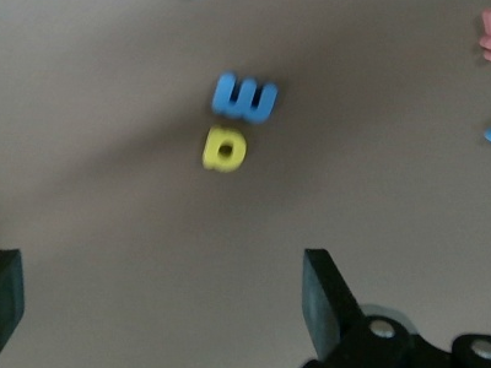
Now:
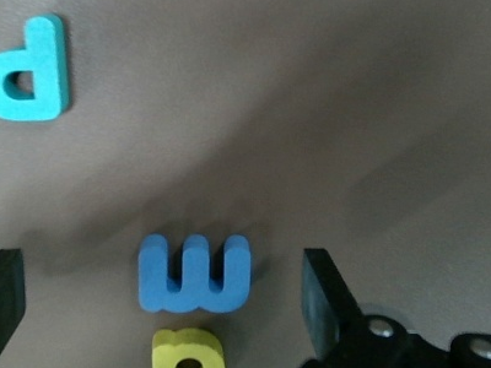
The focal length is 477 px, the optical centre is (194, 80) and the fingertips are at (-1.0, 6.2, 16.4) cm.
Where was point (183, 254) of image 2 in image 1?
[241, 86]
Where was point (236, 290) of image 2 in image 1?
[263, 113]
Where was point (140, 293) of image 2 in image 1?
[213, 102]
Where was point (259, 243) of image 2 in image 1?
[281, 91]
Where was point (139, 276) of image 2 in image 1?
[215, 93]
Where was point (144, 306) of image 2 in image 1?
[213, 109]
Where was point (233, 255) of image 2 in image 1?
[268, 92]
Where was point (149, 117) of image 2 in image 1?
[246, 8]
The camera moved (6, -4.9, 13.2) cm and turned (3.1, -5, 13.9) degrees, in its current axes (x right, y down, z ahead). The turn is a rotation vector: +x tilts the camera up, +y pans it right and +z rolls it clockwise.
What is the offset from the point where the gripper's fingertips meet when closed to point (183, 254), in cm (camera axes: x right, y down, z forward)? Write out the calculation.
In image 1: (241, 86)
Lens distortion: small
With the camera's turn undone = (241, 86) rotated by (-3.1, 5, -13.9) degrees = (286, 95)
Shift in y = 95 - 254 = -159 px
Pixels from centre = 95 - 80 = 15 px
Depth = (focal length * move down - pixels from centre * move ahead) / shift = (477 * (-4.9) - 15 * 13.2) / (-159) = (-2337.3 - 198) / (-159) = -2535.3 / (-159) = 15.9 cm
Right of the camera = (x - centre x) * depth / focal length = (183 - 194) * 15.9 / 477 = -0.4 cm
Down from the camera = (y - centre y) * depth / focal length = (254 - 80) * 15.9 / 477 = 5.8 cm
Offset = (right, down, depth) - fingertips = (-0.4, 5.8, 15.9) - (-1.0, 6.2, 16.4) = (0.6, -0.4, -0.5) cm
Between the fingers? yes
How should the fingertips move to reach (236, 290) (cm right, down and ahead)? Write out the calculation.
In image 1: (263, 113)
Lens distortion: small
With the camera's turn undone = (263, 113) rotated by (-3.1, 5, -13.9) degrees = (315, 117)
Shift in y = 117 - 290 = -173 px
Pixels from centre = 117 - 80 = 37 px
Depth = (focal length * move down - pixels from centre * move ahead) / shift = (477 * (-4.9) - 37 * 13.2) / (-173) = (-2337.3 - 488.4) / (-173) = -2825.7 / (-173) = 16.3 cm
Right of the camera = (x - centre x) * depth / focal length = (236 - 194) * 16.3 / 477 = 1.4 cm
Down from the camera = (y - centre y) * depth / focal length = (290 - 80) * 16.3 / 477 = 7.2 cm
Offset = (right, down, depth) - fingertips = (1.4, 7.2, 16.3) - (-1.0, 6.2, 16.4) = (2.4, 1.0, -0.1) cm
Between the fingers? maybe
